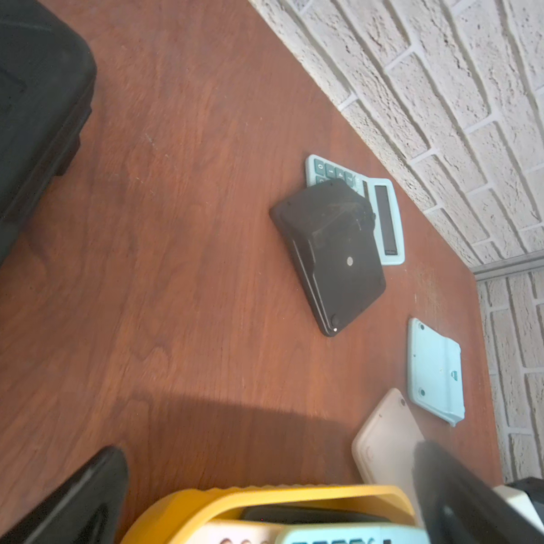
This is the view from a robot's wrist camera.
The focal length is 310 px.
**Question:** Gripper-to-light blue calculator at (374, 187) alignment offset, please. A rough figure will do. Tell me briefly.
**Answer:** Go 14 cm right and 1 cm up.

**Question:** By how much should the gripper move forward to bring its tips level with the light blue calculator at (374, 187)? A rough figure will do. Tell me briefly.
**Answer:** It's 37 cm.

